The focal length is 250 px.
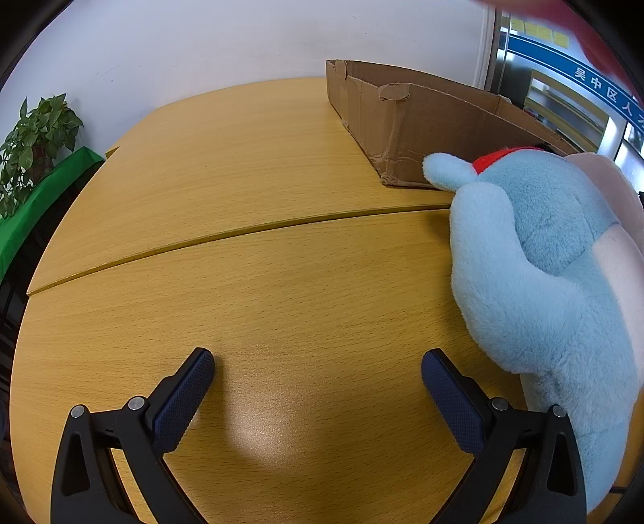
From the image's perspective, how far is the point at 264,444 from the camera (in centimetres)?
8.9

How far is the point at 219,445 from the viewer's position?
87 millimetres

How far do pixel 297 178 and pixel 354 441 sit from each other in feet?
0.641

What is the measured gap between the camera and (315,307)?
0.429 feet

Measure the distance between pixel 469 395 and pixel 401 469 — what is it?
1.93 inches

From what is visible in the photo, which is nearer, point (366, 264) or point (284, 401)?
point (284, 401)

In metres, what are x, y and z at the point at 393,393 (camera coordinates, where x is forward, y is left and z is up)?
(0.104, -0.035, -0.054)

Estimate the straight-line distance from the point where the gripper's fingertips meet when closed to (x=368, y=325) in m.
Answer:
0.028

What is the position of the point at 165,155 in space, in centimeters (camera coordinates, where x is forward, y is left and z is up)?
(25.7, 20.7, 16.4)

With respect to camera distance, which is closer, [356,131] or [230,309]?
[230,309]

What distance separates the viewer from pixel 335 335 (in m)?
0.121

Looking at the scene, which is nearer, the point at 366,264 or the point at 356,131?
the point at 366,264

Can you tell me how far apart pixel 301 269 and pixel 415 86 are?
14.2 cm

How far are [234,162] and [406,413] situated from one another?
0.256 metres

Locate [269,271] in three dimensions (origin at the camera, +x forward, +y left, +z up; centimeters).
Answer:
(14.4, 3.0, 0.4)

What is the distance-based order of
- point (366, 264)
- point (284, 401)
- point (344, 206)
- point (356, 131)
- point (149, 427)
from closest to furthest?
point (149, 427)
point (284, 401)
point (366, 264)
point (344, 206)
point (356, 131)

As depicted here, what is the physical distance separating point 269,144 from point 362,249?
7.29 inches

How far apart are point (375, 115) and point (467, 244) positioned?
154 millimetres

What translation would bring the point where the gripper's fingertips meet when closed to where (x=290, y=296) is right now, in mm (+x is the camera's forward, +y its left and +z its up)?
(4, 16, 24)

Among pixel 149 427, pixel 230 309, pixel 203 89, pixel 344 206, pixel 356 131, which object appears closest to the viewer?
pixel 149 427

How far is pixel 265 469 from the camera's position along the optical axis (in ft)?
0.269

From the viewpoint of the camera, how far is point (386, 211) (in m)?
0.182

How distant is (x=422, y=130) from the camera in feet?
0.465

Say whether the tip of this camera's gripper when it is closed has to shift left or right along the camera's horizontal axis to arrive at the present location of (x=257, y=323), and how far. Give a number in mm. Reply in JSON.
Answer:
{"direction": "left", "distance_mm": 32}

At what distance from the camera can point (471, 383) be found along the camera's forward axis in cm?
7.4

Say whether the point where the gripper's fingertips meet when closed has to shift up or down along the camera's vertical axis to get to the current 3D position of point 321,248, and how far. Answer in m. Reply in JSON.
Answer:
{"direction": "up", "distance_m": 0.053}

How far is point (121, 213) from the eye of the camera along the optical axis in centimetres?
18.4
